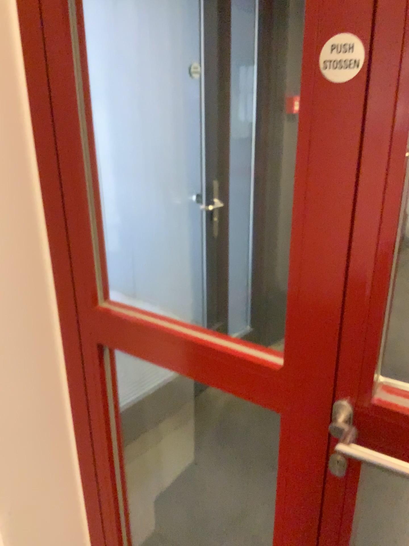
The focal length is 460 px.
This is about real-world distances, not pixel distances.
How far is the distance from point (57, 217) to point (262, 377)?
0.57 meters

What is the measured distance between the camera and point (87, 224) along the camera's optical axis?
39.8 inches

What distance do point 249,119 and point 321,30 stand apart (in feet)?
6.80

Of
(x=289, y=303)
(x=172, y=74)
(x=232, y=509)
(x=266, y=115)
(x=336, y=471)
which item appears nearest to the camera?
(x=289, y=303)

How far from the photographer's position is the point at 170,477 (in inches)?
78.2

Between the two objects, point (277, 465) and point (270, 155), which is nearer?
point (277, 465)

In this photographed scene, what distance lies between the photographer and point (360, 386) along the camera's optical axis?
0.73 meters

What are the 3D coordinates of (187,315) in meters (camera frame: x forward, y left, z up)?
(1.88, 0.07, -0.20)

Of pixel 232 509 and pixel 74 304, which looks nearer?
pixel 74 304

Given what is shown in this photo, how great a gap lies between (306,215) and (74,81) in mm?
534

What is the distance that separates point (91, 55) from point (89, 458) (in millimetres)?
2357

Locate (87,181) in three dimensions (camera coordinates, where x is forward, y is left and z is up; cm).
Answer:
(99, 25, 18)

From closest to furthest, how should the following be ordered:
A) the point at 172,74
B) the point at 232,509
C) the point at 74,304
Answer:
the point at 74,304
the point at 172,74
the point at 232,509

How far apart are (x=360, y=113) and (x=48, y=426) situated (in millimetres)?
1063

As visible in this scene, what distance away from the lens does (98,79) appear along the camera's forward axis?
2.86 meters

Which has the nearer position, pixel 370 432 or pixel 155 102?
pixel 370 432

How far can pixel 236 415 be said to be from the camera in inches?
94.6

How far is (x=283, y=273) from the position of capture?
286 cm

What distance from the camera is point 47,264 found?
111 centimetres

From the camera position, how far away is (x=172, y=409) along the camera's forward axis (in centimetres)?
188

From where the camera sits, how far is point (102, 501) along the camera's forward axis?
132cm

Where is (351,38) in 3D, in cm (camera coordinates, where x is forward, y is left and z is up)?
(59, -19, 29)

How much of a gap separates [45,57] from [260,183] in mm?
1941
